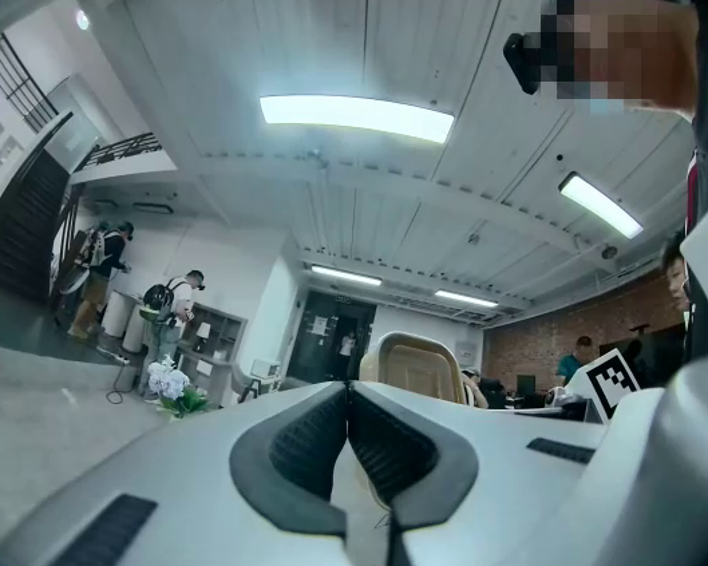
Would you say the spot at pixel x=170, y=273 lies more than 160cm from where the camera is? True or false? true
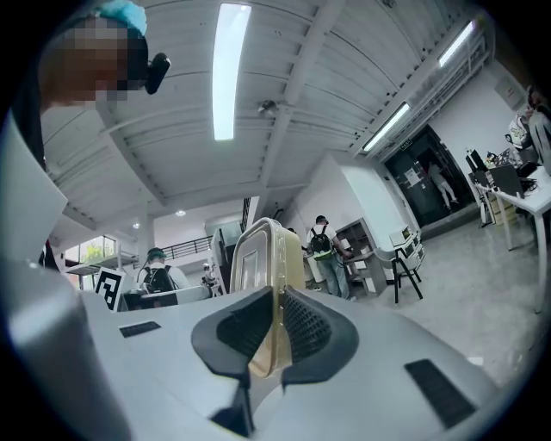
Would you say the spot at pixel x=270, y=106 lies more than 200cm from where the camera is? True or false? false
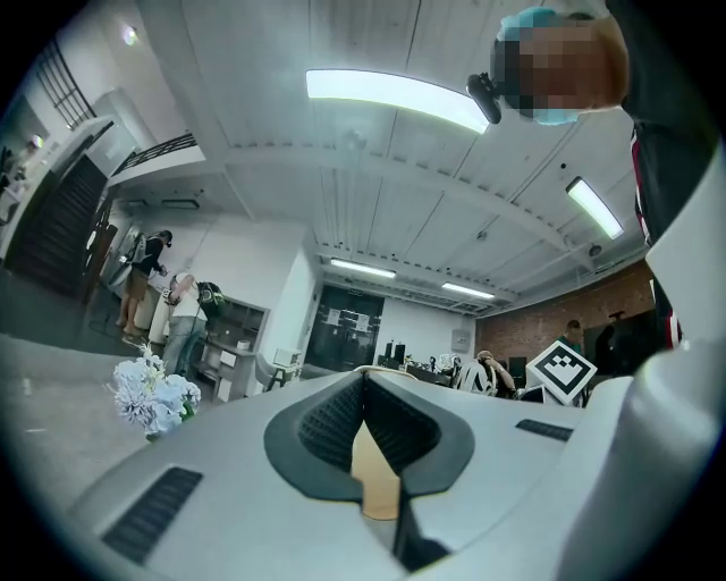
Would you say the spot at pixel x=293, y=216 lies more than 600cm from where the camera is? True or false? false
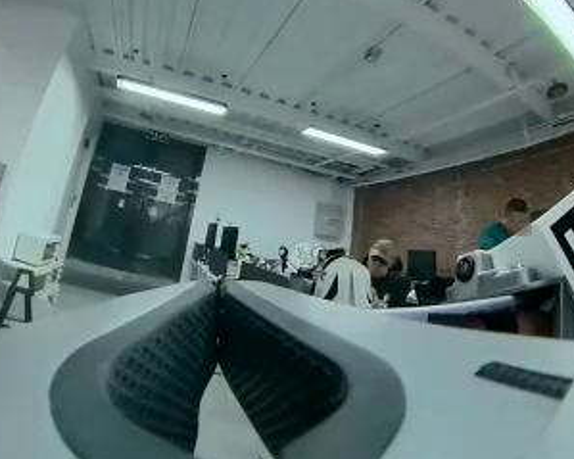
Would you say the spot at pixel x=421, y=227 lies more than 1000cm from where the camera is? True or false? false
